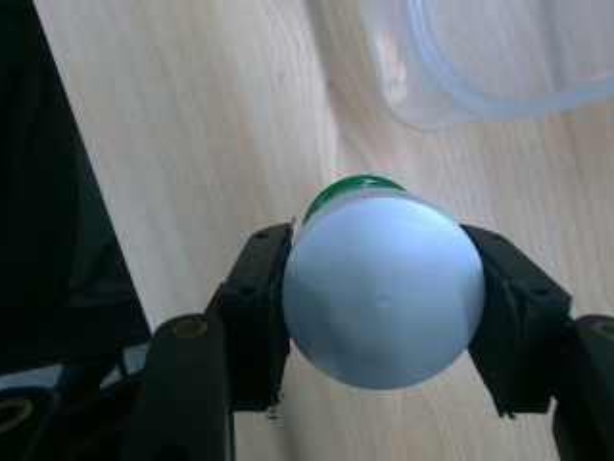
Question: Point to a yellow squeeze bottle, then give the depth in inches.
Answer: no yellow squeeze bottle in view

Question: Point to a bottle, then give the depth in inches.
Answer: (380,287), 3.1 in

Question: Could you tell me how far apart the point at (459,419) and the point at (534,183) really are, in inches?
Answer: about 5.7 in

